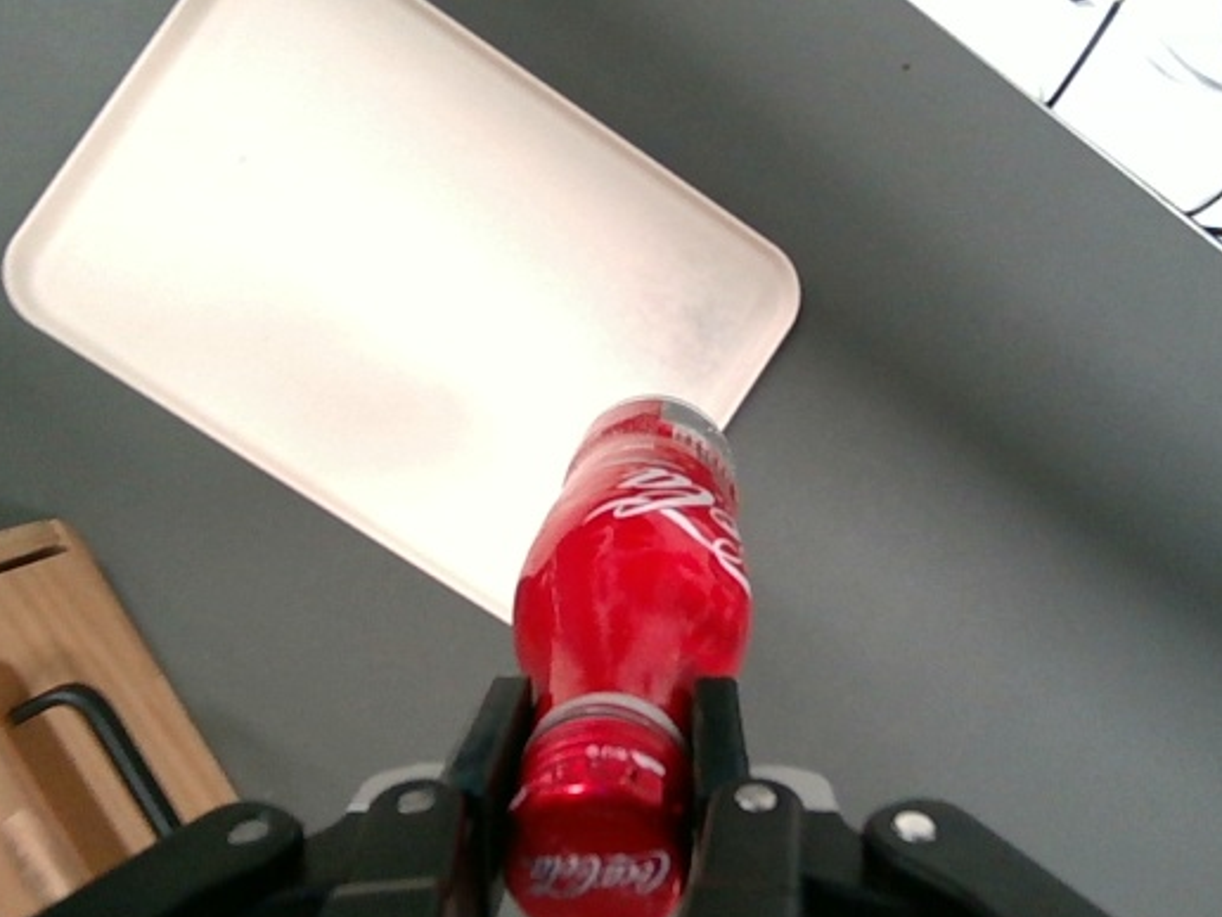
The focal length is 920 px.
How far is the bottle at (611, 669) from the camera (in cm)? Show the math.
Real size ≈ 3.8 cm
Edge pixels: (522, 667), (735, 673)
Size in the image = sqrt((735 - 522)^2 + (673 - 667)^2) = 213 px
Depth = focal length * real size / size in the image = 920 * 3.8 / 213 = 16.4 cm
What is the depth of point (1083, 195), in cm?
57.1
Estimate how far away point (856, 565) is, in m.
0.564
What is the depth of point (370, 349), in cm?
52.1
